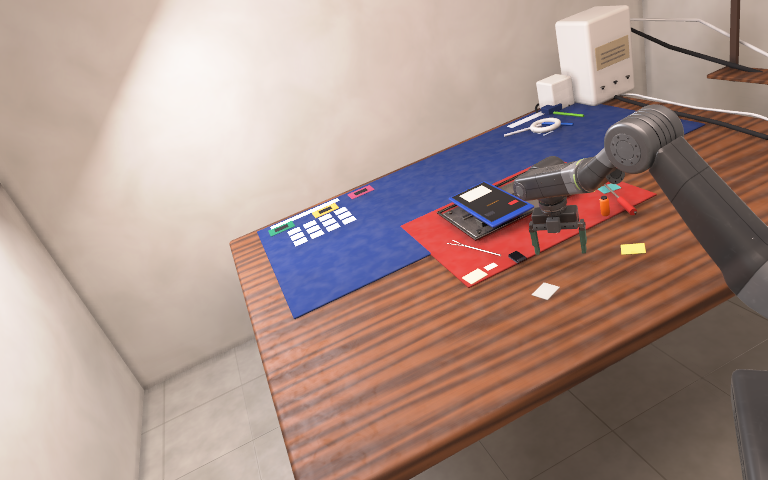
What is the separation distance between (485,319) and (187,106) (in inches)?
69.10

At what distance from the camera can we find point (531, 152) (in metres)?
2.17

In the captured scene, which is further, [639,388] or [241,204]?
[241,204]

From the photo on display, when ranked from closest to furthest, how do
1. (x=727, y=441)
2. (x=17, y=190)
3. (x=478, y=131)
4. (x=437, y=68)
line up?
(x=727, y=441) → (x=17, y=190) → (x=437, y=68) → (x=478, y=131)

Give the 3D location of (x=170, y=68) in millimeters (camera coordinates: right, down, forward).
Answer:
(-940, -755, 2328)

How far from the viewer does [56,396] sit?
1.92m

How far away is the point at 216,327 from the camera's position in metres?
2.85

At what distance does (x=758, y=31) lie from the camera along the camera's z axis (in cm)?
253.0

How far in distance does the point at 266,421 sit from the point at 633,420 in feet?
4.91

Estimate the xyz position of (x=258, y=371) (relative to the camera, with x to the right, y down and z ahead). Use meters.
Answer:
(-0.637, 0.668, 2.683)

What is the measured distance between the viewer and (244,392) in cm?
257.2

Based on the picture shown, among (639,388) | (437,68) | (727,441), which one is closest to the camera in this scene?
(727,441)

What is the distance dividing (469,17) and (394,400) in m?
2.19

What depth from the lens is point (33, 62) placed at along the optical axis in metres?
2.15

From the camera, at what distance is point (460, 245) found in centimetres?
169.9

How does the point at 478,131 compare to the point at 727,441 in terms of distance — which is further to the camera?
the point at 478,131

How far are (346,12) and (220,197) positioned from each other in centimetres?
107.8

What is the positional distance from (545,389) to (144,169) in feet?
6.74

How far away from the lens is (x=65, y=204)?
237.2 centimetres

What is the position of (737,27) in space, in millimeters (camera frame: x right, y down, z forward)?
(1474, -886, 2204)

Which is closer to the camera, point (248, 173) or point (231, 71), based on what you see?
point (231, 71)

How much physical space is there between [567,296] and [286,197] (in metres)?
1.72

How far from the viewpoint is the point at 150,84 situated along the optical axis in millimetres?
2322
